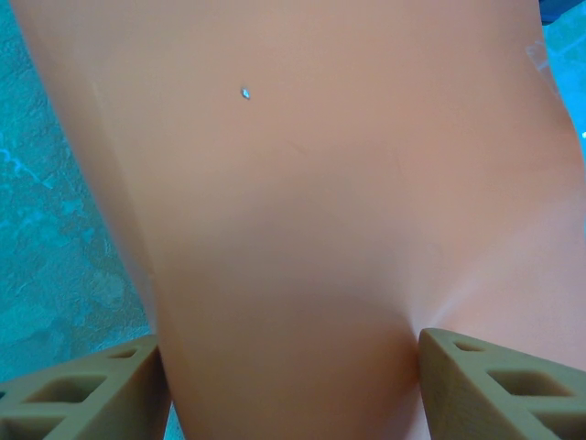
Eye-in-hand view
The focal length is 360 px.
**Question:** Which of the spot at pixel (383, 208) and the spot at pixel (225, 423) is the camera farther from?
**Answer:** spot at pixel (383, 208)

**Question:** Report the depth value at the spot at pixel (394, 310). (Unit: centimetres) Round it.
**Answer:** 9

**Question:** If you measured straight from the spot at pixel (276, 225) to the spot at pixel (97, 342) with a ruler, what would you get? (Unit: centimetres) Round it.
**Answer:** 7

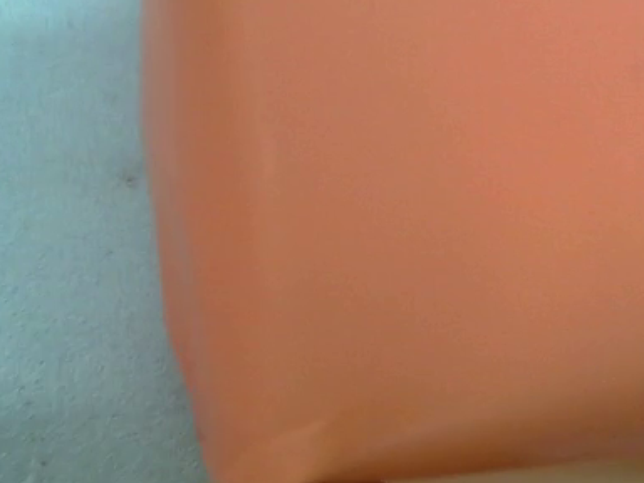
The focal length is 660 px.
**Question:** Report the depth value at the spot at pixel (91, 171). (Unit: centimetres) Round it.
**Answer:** 13

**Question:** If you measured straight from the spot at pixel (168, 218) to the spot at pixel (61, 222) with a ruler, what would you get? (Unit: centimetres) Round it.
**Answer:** 2

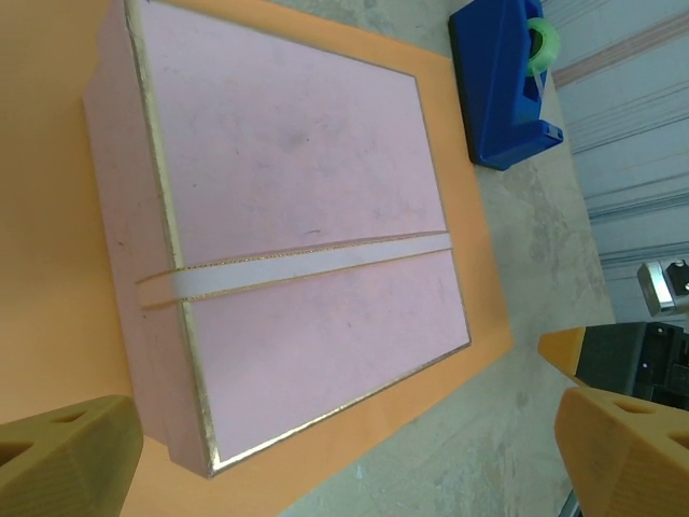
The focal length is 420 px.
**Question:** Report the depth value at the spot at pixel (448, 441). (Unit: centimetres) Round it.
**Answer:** 30

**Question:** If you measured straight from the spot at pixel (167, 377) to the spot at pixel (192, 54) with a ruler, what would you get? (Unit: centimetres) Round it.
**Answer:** 11

